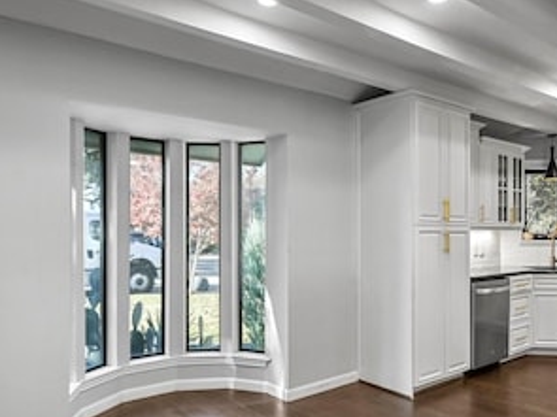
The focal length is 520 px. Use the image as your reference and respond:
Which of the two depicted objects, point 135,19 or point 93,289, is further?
point 93,289

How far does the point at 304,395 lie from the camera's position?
425cm

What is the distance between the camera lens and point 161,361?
175 inches

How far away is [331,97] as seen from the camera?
15.2 feet

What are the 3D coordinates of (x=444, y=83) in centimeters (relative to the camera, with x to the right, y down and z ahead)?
(148, -109, 448)

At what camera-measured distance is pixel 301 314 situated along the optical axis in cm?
433

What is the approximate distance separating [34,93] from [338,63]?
76.3 inches

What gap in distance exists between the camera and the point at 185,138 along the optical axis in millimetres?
4573

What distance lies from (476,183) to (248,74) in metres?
2.86

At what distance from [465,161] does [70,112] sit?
10.9ft

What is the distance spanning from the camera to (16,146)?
10.3ft

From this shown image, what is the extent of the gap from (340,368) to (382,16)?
9.79ft

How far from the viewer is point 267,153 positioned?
178 inches

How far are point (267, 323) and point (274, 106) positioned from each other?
183 cm

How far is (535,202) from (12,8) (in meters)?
5.75

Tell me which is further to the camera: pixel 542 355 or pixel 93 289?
pixel 542 355

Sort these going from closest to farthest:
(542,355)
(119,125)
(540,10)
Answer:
(540,10) → (119,125) → (542,355)

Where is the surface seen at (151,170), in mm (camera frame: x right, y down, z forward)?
(-1048, -309, 4573)

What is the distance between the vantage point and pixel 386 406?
3980 mm

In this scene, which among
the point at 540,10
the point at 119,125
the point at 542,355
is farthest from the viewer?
the point at 542,355

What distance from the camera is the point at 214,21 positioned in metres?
3.12

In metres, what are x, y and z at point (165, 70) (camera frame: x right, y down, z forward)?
(-0.76, -0.95, 3.75)

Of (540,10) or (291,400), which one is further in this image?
(291,400)
